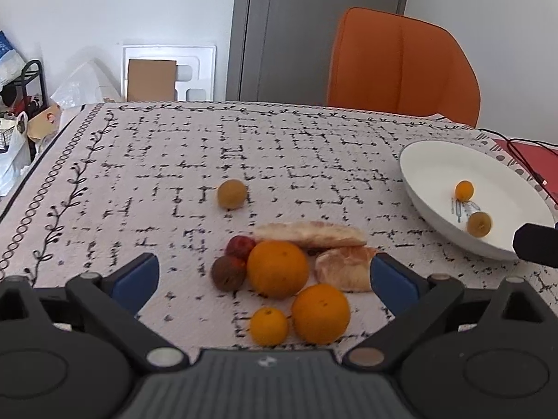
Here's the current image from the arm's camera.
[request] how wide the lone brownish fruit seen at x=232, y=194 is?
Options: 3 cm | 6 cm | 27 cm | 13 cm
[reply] 3 cm
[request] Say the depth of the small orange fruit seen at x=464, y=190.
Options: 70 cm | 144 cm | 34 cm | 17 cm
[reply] 34 cm
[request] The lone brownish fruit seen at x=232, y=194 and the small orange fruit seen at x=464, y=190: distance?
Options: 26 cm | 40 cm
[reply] 26 cm
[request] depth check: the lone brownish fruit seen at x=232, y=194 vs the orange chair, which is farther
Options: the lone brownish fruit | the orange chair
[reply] the orange chair
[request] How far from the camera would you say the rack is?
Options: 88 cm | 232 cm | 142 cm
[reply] 142 cm
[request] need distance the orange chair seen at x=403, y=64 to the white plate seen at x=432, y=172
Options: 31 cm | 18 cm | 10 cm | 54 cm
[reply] 54 cm
